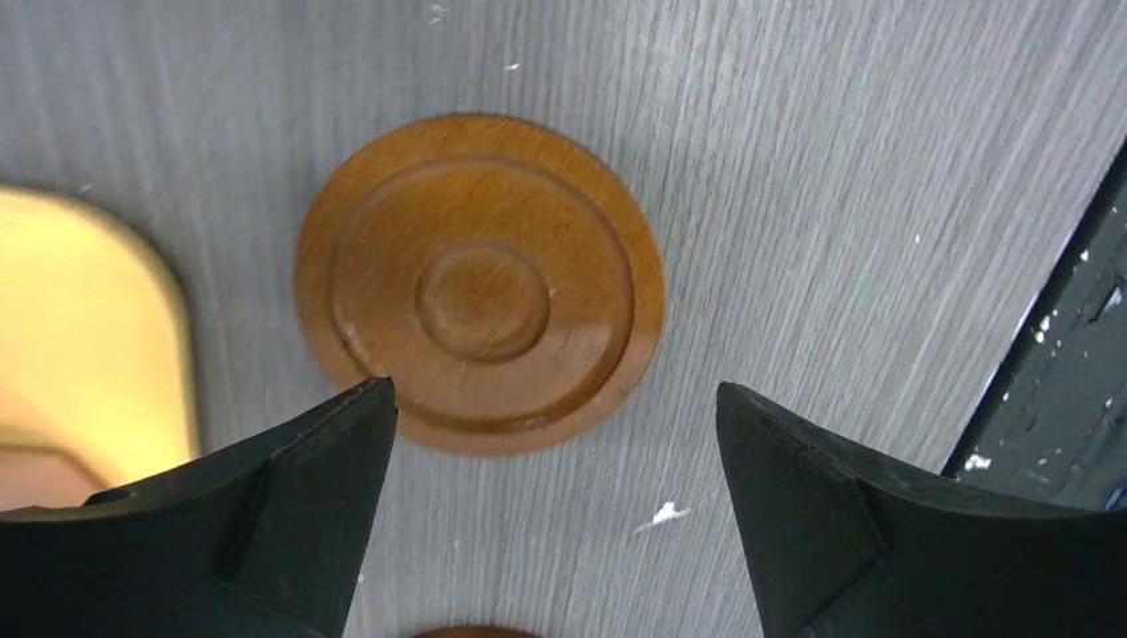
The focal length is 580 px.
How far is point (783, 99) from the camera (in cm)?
15.7
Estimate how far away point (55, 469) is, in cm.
19.3
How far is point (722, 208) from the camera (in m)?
0.17
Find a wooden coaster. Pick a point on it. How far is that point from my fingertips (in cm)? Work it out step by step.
Where the fingertips would meet: pixel (553, 391), depth ~ 14.9 cm
Wooden coaster: pixel (479, 286), depth ~ 17.1 cm
Forward = object depth - fingertip depth = 17.1 - 14.9 = 2.2 cm
Right of the fingertips ~ -2.2 cm
Down from the fingertips ~ -2.9 cm
Straight-line distance = sqrt(forward**2 + right**2 + down**2) = sqrt(2.2**2 + (-2.2)**2 + (-2.9)**2) = 4.3 cm
